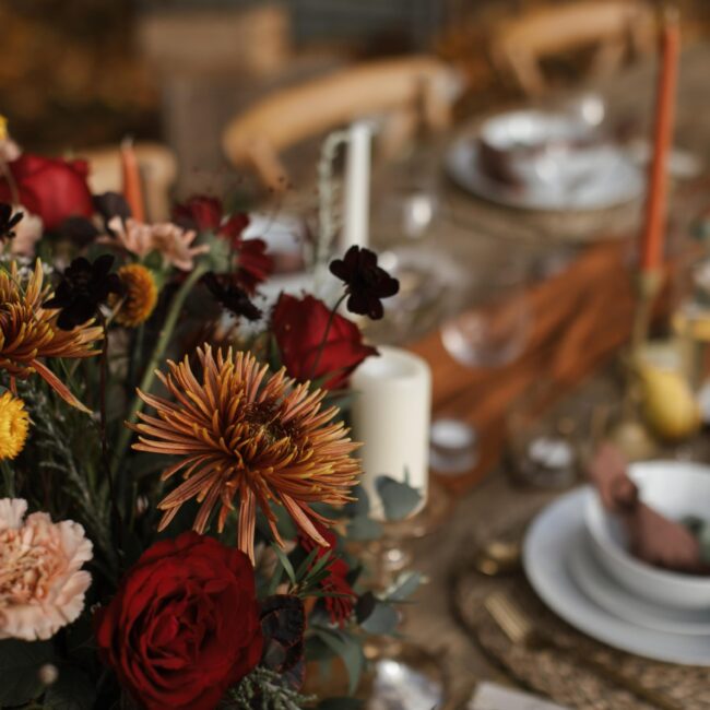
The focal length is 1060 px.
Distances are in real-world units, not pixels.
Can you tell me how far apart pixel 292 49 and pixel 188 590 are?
156 inches

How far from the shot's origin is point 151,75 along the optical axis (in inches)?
149

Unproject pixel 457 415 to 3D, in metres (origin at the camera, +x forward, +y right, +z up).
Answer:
(1.04, 0.10, -0.06)

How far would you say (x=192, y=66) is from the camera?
3.45m

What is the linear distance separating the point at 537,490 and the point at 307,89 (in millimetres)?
1057

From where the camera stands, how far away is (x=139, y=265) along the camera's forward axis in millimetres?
525

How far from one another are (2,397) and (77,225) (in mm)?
196

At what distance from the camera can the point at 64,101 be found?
4.17m

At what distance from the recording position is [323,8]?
14.1 ft

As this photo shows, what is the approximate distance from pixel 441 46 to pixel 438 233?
285cm

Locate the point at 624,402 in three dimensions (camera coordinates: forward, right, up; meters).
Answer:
(1.02, 0.26, -0.05)

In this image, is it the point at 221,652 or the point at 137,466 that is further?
the point at 137,466

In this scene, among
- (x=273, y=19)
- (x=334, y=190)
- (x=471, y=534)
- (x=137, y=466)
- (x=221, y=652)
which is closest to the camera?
(x=221, y=652)

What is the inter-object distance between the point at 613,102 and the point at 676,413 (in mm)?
1028

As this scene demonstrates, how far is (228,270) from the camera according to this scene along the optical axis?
1.89ft

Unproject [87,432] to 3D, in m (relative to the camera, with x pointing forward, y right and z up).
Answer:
(0.52, -0.13, -0.04)

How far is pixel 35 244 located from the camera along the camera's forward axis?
615mm

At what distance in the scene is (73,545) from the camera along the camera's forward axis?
0.42 meters

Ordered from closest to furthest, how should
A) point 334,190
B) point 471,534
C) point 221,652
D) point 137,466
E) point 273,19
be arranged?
point 221,652 → point 137,466 → point 334,190 → point 471,534 → point 273,19

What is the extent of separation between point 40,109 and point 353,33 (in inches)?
50.3

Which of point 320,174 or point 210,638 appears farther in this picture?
point 320,174

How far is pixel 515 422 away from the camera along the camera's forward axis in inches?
39.6
